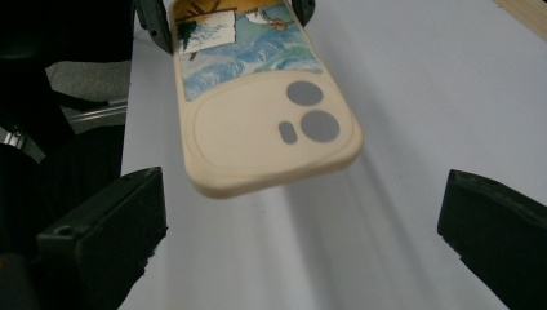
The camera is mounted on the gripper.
Prompt: How far apart, point to point, are the spot at pixel (147, 295) and the spot at pixel (182, 83) (inches)?
Response: 6.7 inches

Prompt: Let me know the depth of the spot at pixel (43, 204). (in inches)
Response: 13.2 inches

Prompt: Give me the direct distance from the spot at pixel (182, 32) to the case at (270, 128). (in inches)
Response: 3.6 inches

